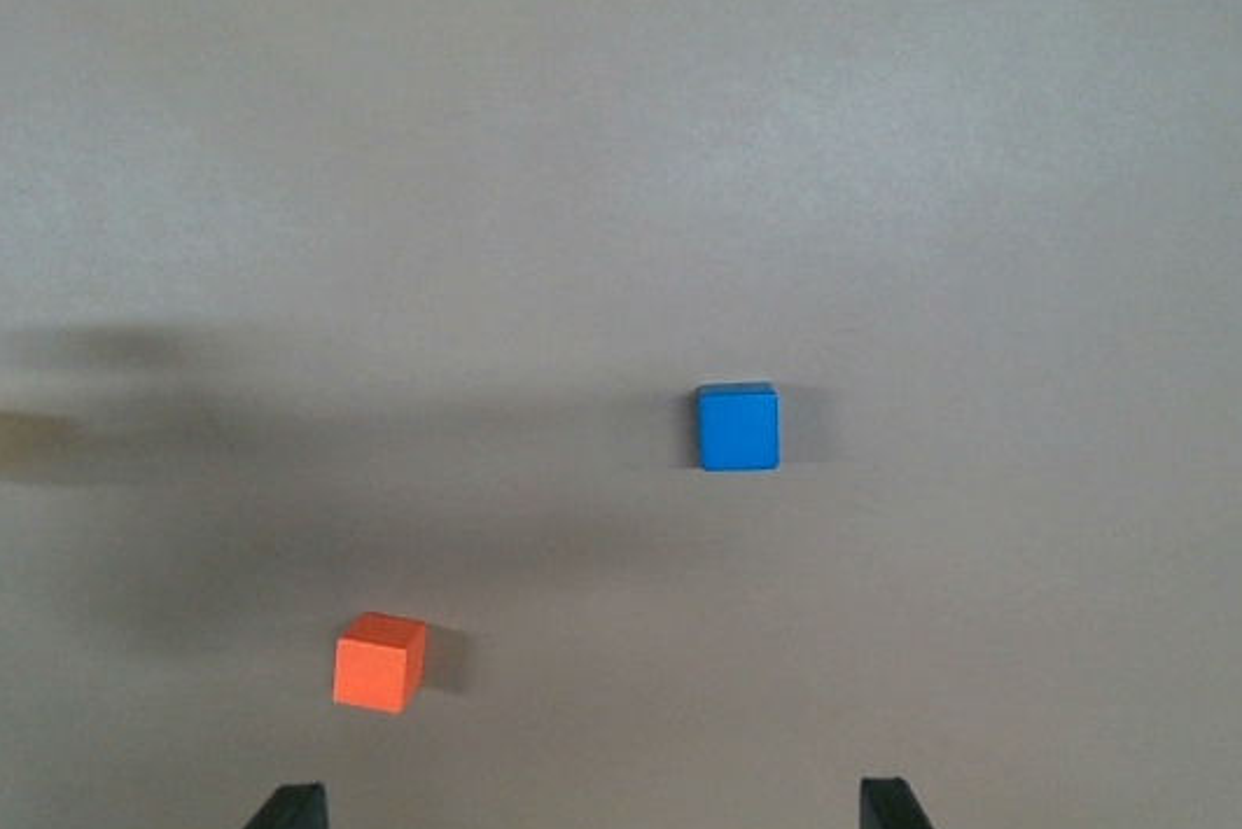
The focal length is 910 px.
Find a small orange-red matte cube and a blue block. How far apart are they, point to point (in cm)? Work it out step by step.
Small orange-red matte cube: pixel (381, 650), depth ≈ 62.3 cm
Blue block: pixel (738, 414), depth ≈ 57.2 cm
Gap in the image plane ≈ 29.0 cm
Depth gap = 62.3 - 57.2 = 5.1 cm
Distance = √(gap in the image plane² + depth gap²) = √(29.0² + 5.1²) = 29.4 cm
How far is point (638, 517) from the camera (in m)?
0.64
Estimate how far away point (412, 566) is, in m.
0.66
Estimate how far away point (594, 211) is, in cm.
59.5
